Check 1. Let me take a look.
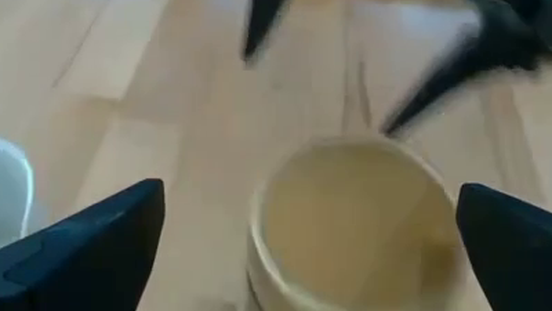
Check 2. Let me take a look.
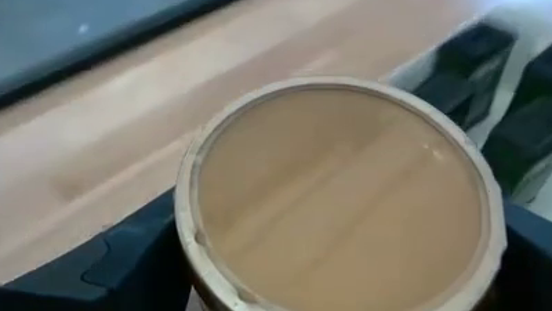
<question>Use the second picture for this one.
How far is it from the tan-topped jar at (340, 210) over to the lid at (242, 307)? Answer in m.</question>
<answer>Somewhere around 0.027m.</answer>
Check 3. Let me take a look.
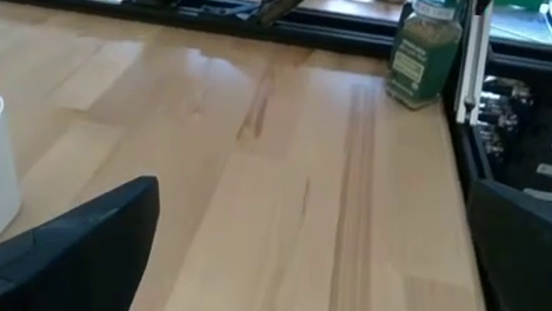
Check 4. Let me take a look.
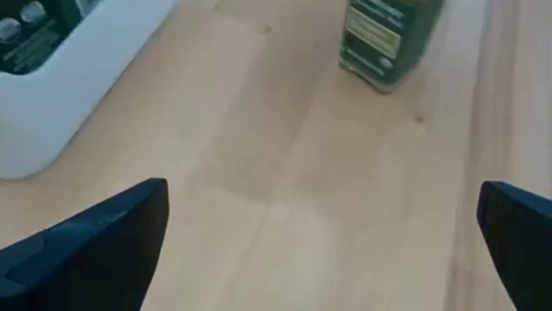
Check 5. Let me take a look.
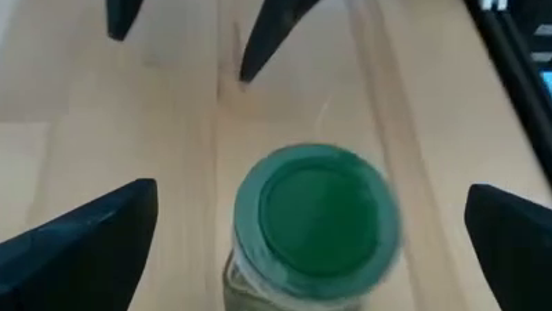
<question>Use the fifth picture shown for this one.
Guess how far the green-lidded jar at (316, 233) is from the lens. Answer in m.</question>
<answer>0.121m or so.</answer>
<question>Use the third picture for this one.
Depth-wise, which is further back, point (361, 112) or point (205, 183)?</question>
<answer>It's point (361, 112).</answer>
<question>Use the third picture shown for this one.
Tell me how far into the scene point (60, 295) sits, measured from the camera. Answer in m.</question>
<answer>Approximately 0.070m.</answer>
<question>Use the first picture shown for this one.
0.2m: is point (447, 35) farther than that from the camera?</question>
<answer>Yes.</answer>
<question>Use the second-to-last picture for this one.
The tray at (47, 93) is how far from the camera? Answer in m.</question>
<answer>Close to 0.220m.</answer>
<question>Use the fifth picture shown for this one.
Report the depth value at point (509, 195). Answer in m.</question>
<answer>I'd estimate 0.095m.</answer>
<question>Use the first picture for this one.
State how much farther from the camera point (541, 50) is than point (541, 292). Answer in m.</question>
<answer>0.092m farther.</answer>
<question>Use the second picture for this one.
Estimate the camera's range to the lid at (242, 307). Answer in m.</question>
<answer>That's 0.071m.</answer>
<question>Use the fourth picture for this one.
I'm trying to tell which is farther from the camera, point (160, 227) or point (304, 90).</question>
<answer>Looks like point (304, 90).</answer>
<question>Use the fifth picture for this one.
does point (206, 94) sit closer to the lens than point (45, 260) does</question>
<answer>No.</answer>
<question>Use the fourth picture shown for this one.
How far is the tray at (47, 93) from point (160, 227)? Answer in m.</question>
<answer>Close to 0.153m.</answer>
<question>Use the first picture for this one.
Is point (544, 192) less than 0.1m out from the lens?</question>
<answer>No.</answer>
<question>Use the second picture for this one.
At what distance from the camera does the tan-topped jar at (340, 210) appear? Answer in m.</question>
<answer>Around 0.087m.</answer>
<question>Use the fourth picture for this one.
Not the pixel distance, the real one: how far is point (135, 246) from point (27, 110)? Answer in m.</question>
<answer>About 0.158m apart.</answer>
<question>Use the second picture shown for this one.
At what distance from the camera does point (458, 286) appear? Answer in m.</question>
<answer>Maybe 0.073m.</answer>
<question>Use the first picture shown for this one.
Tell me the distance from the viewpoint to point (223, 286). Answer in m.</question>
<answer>Depth: 0.217m.</answer>
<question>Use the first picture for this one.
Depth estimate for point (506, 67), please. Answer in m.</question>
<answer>That's 0.180m.</answer>
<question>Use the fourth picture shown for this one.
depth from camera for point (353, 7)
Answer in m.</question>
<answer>Looks like 0.246m.</answer>
